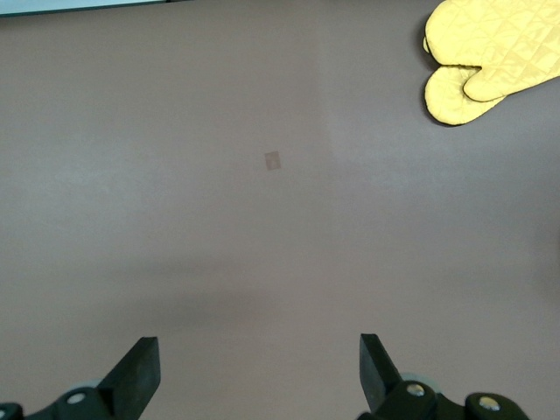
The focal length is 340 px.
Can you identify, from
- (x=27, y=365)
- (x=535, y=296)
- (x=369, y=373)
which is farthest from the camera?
(x=27, y=365)

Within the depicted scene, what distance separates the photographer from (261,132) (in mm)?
570

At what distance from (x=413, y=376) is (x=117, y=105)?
677 mm

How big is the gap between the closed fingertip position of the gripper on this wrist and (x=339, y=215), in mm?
424

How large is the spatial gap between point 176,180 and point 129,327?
27.2 cm

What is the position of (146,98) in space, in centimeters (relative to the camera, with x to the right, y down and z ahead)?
(-23.2, -19.7, 57.6)

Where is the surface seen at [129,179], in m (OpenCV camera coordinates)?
(-0.263, -0.059, 0.582)

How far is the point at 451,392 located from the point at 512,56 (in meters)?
0.561

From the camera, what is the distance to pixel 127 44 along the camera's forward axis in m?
0.573

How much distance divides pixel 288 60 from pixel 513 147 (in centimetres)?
39.9

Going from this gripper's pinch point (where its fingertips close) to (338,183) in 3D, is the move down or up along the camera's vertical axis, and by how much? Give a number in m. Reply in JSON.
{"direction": "up", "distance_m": 0.113}

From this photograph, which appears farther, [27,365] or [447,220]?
[27,365]

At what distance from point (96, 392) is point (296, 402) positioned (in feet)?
1.827

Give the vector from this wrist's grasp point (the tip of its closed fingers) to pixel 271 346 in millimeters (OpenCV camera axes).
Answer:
(-9, 166, 419)

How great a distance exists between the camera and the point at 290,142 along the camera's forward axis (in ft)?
1.868

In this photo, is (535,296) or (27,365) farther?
(27,365)

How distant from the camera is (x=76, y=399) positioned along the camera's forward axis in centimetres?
10.2

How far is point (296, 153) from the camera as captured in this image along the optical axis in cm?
56.9

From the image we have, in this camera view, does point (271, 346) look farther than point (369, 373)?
Yes

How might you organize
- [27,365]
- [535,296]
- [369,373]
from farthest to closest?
[27,365], [535,296], [369,373]

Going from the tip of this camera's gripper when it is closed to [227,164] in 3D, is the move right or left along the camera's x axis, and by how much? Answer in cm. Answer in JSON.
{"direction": "left", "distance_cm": 8.2}

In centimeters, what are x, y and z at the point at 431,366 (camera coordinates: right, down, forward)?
(25.4, 26.0, 57.4)

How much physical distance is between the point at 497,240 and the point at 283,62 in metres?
0.464

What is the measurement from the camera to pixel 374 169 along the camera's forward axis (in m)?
0.566

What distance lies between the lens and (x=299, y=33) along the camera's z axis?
56.1 cm

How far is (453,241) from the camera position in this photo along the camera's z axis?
565 mm

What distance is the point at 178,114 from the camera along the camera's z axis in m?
0.575
